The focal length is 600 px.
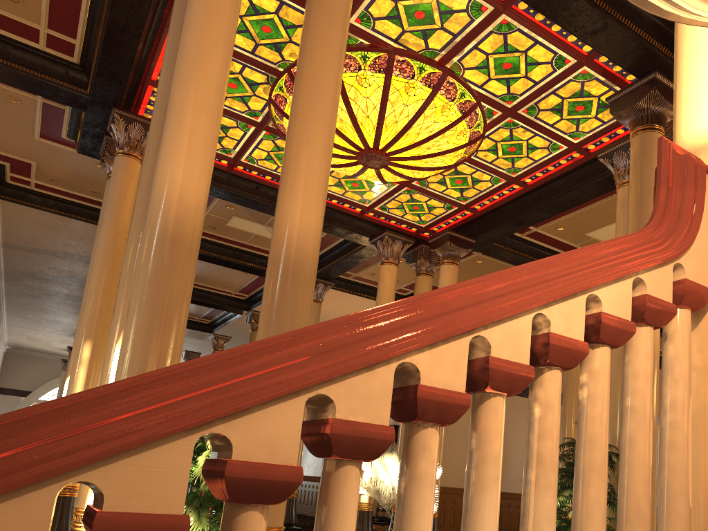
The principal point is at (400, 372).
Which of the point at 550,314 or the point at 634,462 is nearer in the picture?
the point at 550,314

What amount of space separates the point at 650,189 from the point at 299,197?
13.7 feet

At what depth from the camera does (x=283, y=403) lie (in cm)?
76

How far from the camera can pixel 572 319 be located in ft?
3.51

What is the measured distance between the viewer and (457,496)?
15341mm

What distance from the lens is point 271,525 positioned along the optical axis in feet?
12.6

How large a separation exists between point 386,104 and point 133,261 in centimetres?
419

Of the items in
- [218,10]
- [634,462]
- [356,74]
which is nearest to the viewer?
[634,462]

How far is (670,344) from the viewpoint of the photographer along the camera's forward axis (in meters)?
1.30

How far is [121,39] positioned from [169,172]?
4.27 m

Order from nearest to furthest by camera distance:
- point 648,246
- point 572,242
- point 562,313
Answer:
point 562,313 < point 648,246 < point 572,242

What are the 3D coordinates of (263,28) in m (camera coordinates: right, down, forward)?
(-1.61, -3.89, 6.80)

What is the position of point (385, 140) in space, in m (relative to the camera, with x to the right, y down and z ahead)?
(-0.25, -3.02, 7.84)

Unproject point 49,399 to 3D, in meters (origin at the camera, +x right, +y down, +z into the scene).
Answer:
(-17.89, 1.36, 30.59)

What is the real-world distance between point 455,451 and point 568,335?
14.6 metres

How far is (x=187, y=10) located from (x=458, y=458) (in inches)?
502

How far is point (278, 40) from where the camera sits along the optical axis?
6966 millimetres

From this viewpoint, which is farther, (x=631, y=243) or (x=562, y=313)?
(x=631, y=243)

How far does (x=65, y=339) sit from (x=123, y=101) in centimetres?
2155

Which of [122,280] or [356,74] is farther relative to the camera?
[356,74]

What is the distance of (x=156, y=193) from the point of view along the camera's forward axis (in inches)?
148

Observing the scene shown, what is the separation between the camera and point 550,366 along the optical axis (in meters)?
1.06

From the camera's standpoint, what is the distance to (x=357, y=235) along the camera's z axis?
11562mm
